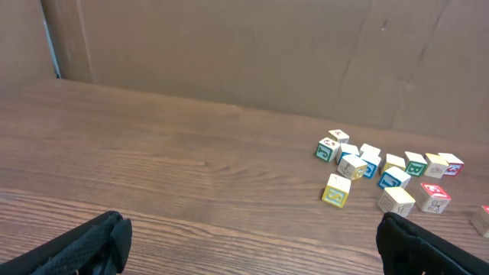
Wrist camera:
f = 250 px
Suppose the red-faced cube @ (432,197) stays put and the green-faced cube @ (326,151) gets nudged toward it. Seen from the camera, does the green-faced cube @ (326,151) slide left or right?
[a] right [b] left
[a] right
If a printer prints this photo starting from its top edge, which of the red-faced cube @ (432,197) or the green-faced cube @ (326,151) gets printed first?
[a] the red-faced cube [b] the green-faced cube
[b] the green-faced cube
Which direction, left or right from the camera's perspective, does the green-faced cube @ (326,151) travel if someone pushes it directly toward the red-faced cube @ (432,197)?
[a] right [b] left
[a] right
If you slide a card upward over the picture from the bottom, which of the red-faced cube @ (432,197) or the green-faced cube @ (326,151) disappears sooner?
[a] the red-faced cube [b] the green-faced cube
[a] the red-faced cube
